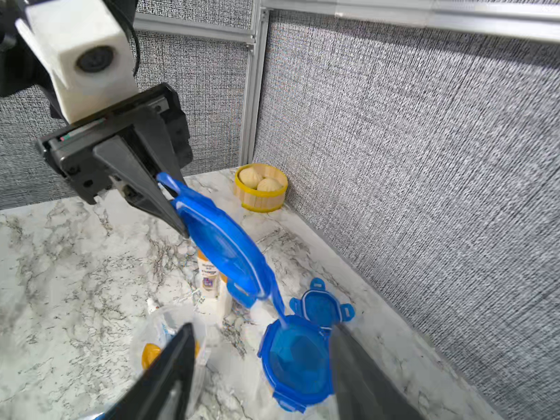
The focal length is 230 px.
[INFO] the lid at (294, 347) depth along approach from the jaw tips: 11.8 cm.
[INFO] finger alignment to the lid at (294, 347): 3.5 cm to the right, 18.2 cm down.
